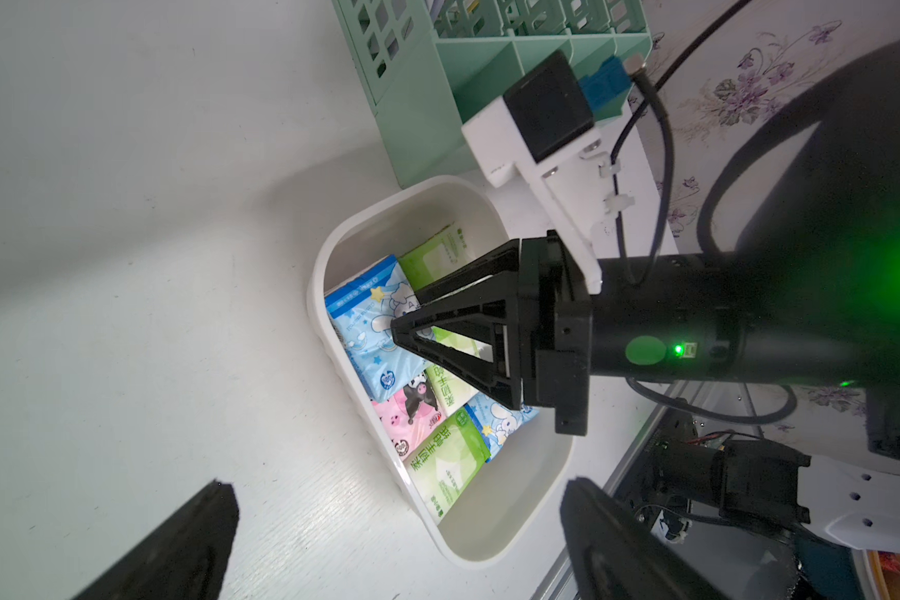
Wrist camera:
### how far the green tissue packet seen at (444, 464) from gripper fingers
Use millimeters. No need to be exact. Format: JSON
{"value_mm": 183}

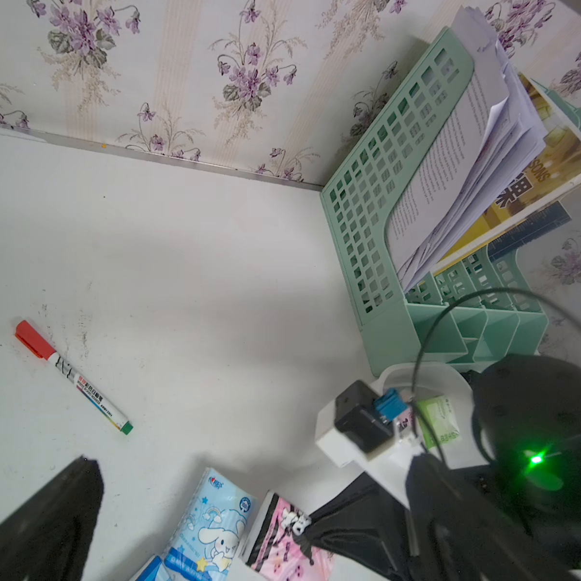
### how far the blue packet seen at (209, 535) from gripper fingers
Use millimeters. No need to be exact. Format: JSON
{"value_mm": 236}

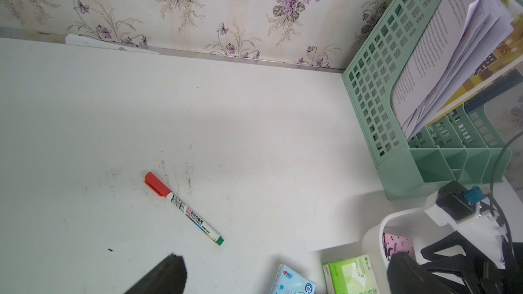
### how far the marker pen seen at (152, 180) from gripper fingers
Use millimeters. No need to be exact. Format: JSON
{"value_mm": 290}

